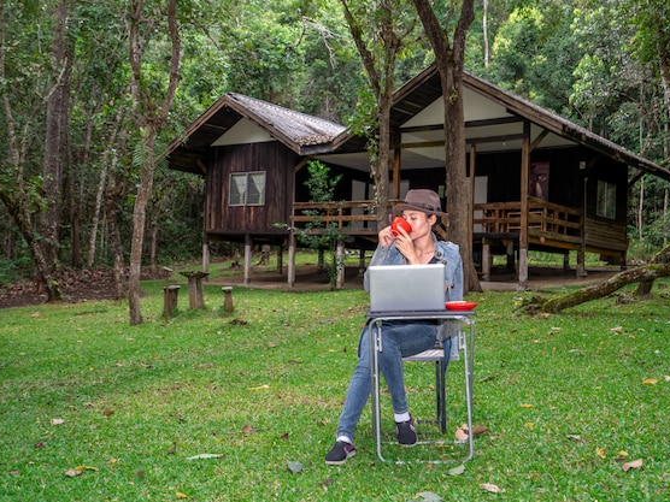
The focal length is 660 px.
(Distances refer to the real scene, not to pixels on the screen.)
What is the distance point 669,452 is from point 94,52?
19.5m

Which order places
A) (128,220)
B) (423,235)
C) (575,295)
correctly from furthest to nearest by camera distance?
(128,220) > (575,295) > (423,235)

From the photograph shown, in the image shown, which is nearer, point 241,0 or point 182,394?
point 182,394

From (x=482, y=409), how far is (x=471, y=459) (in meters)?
1.15

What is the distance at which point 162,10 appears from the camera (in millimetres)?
12409

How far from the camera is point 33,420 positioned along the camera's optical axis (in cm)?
534

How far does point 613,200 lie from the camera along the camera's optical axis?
1930 cm

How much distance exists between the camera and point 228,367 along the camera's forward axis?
7.38 m

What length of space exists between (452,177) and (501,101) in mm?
3049

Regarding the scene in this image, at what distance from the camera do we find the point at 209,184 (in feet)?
68.4

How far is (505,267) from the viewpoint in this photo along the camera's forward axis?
20.9 metres

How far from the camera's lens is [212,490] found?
142 inches

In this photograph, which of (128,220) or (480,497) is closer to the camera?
(480,497)

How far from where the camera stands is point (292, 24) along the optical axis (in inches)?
1228

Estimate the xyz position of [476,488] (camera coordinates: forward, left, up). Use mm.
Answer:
(3474, -745, -1248)

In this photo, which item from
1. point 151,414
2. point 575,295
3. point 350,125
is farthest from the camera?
point 350,125

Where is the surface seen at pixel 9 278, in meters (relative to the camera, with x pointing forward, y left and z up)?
(19.24, 9.45, -0.80)

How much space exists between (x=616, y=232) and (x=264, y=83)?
15588 mm

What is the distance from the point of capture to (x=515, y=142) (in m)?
17.2

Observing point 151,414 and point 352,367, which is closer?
point 151,414

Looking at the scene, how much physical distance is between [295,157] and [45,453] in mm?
15310

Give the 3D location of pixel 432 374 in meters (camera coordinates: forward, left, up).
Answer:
(6.50, -0.95, -1.22)

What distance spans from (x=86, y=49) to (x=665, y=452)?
1933 cm
